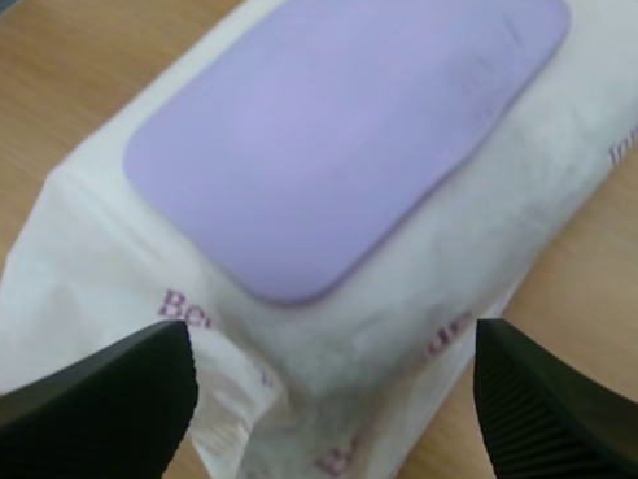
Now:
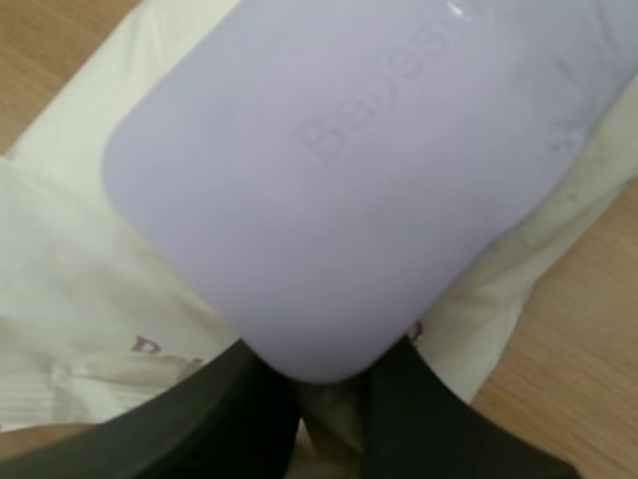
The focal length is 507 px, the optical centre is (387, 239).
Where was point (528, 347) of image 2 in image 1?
hidden
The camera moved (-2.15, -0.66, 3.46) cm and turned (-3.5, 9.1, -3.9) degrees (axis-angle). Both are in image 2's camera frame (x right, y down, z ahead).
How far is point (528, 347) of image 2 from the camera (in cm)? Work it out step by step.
Same point in image 1: hidden, so can't triangulate
Depth: about 13.6 cm
